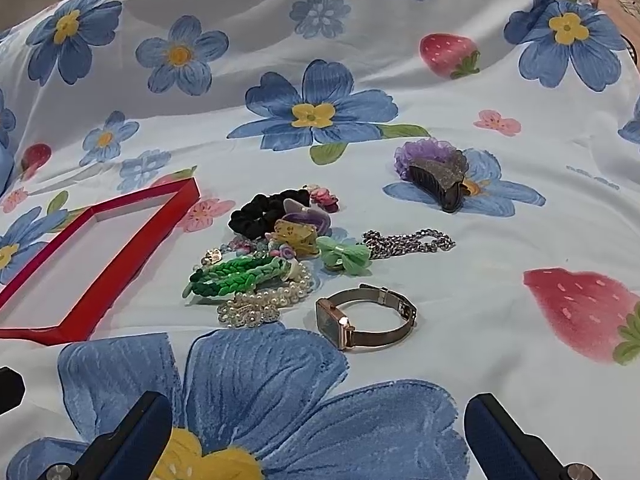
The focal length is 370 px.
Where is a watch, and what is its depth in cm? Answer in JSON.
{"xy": [336, 328], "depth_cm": 22.8}
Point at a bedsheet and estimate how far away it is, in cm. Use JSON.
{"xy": [598, 293], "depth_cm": 22.6}
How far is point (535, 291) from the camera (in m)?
0.23
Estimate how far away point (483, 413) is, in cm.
9.8
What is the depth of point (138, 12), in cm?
51.9
